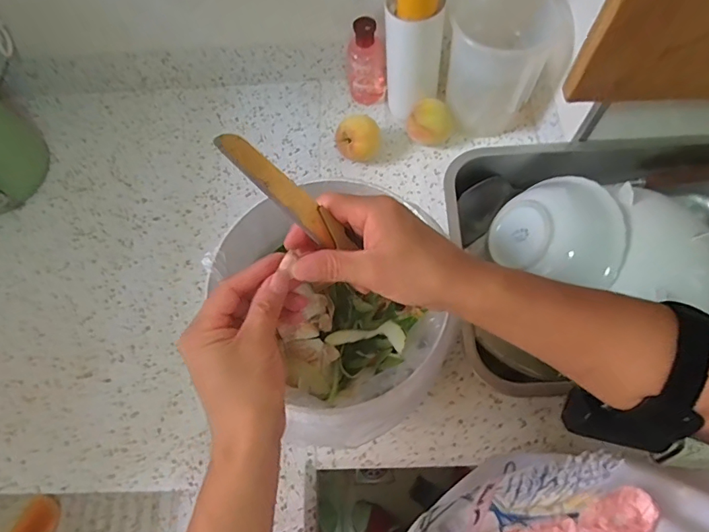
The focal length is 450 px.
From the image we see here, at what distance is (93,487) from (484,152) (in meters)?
0.600

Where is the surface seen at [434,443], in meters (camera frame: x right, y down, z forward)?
(0.091, 0.202, 0.519)

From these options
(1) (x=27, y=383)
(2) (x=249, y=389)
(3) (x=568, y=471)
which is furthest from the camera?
(1) (x=27, y=383)

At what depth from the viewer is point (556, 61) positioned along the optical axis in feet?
1.994

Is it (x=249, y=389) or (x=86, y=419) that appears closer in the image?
(x=249, y=389)

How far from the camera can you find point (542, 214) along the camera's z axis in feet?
1.579

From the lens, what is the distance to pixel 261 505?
0.902 ft

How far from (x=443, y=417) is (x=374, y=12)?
0.534 metres

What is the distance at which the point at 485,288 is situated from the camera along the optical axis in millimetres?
285

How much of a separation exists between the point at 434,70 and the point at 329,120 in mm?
173

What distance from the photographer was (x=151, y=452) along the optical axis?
537 mm

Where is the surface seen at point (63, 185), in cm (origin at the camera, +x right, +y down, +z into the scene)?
(-43.8, -12.0, 68.3)

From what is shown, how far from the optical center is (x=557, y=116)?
0.606 metres

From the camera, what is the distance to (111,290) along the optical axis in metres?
0.614

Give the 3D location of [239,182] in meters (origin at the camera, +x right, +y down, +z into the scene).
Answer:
(-0.170, -0.123, 0.671)

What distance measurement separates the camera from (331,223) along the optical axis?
0.305m

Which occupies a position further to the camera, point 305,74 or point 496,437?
point 305,74

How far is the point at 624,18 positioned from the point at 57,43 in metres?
0.743

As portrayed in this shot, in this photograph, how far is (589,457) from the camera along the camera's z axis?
30.0cm

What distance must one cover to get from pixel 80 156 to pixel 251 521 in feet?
2.125

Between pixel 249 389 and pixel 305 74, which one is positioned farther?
pixel 305 74

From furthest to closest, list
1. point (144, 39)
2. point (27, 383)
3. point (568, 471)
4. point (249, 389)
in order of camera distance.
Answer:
1. point (144, 39)
2. point (27, 383)
3. point (568, 471)
4. point (249, 389)

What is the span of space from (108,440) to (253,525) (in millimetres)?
360
